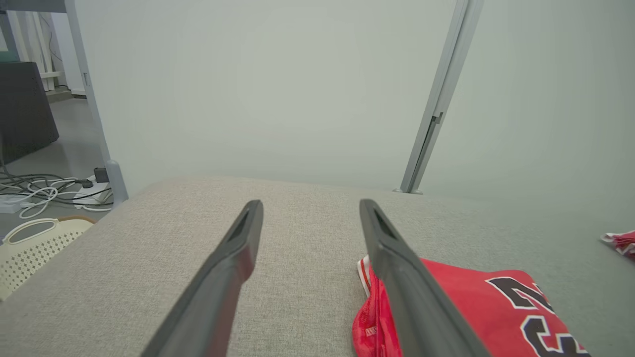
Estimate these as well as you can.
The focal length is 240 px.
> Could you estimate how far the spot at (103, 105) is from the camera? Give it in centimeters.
Looks like 69.5 centimeters.
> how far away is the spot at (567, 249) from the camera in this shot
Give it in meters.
Depth: 0.387 meters.
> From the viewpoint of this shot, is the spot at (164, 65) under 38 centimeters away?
no
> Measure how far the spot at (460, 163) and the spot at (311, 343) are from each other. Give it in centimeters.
roughly 79.7 centimeters
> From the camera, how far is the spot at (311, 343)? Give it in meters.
Roughly 0.217 meters.
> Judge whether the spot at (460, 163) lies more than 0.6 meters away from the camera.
yes
